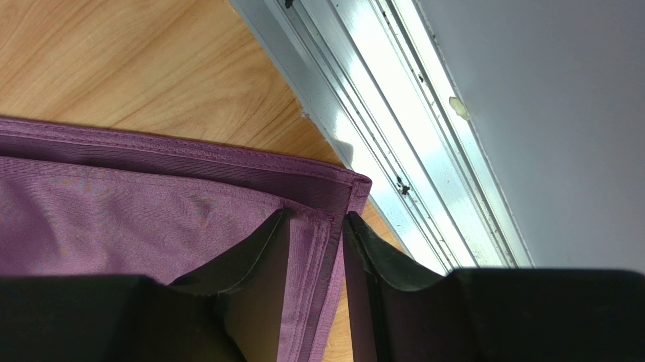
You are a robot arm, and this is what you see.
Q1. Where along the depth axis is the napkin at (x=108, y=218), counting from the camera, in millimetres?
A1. 151mm.

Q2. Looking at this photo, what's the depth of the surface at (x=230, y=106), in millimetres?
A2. 136mm.

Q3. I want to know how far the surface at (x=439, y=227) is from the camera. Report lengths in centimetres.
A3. 20.6cm.

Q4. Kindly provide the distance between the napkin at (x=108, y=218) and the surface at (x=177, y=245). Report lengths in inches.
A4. 1.3in.

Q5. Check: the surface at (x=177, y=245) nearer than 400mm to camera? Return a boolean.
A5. True

